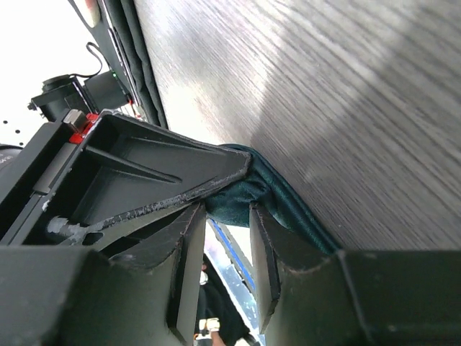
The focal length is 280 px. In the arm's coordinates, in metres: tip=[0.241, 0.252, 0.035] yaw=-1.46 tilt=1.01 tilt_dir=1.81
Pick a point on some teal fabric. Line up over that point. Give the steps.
Teal fabric: at (263, 187)
Spot straight below the gripper: (266, 184)
Error right in the image: about 0.007 m
Error up in the image: about 0.014 m
Image right, in the arm's axes = (cos(yaw), sin(yaw)) = (cos(-1.46), sin(-1.46)) = (0.111, -0.994)
Image up, in the arm's axes = (-sin(yaw), cos(yaw)) = (0.994, 0.111)
Move = error right * image right + error up * image up = 0.007 * (0.111, -0.994) + 0.014 * (0.994, 0.111) = (0.015, -0.005) m
Goal = tip + move = (0.241, 0.252) + (0.015, -0.005) = (0.256, 0.247) m
Distance to move = sqrt(0.015^2 + (-0.005)^2) = 0.016 m
Lined up before the move (within 0.02 m)? 0.016 < 0.02, so yes
